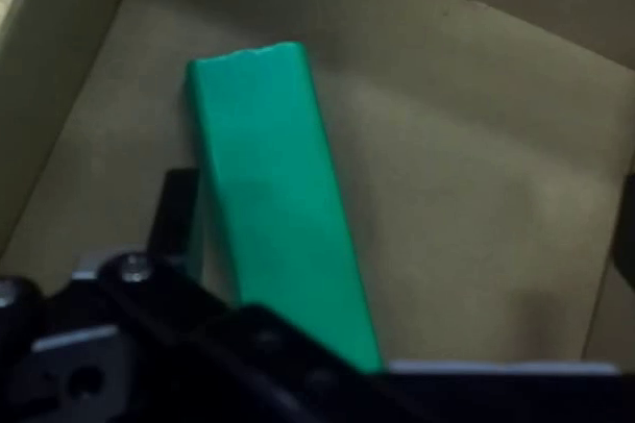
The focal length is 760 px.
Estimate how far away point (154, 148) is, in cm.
18.5
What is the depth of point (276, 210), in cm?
17.0
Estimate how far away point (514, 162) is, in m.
0.20
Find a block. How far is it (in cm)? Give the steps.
Position in the image: (283, 194)
Edge pixels: (219, 231), (342, 201)
Apparent size = sqrt((342 - 219)**2 + (231 - 201)**2) = 127 px
Physical size ~ 2.9 cm
Distance = focal length * physical size / apparent size = 760 * 2.9 / 127 = 17.4 cm
